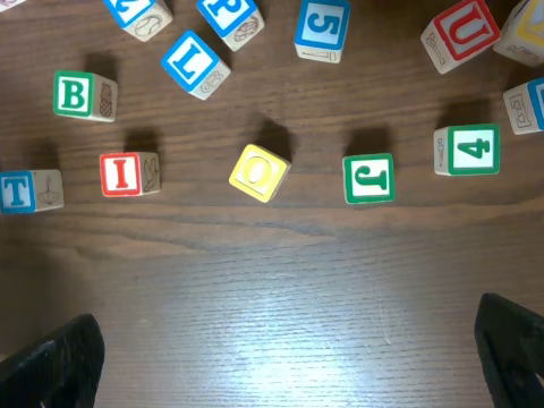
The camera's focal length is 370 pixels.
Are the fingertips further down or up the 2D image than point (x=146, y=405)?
up

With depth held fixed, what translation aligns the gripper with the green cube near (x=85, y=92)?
133 mm to the left, 36 mm up

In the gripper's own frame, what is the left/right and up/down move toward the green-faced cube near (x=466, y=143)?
113 mm to the right, 12 mm up

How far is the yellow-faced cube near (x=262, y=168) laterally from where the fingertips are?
11 mm to the left

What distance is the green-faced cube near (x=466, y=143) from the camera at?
about 222 mm

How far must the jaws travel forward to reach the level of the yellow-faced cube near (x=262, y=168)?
about 155 mm

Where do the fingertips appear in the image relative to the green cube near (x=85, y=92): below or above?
below

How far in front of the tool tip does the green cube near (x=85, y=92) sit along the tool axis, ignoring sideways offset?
about 186 mm

